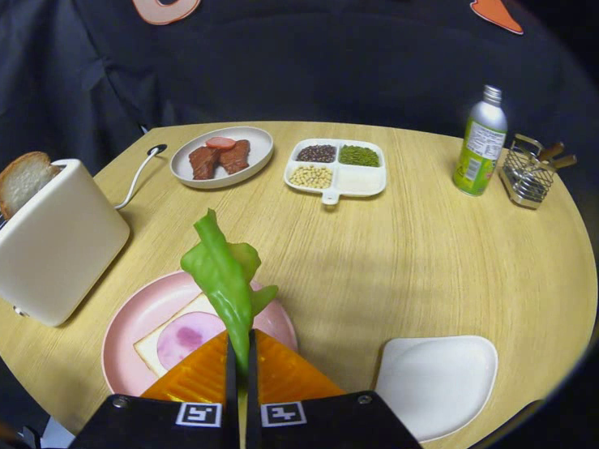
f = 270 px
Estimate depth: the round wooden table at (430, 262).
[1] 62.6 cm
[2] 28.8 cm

2

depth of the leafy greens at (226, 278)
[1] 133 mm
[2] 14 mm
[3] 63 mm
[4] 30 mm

1

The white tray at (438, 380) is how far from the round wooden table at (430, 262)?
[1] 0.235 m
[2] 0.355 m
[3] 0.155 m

3

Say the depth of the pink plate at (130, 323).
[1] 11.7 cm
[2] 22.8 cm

2

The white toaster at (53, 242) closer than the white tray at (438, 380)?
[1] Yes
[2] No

2

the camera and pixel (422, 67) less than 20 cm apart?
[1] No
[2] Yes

1

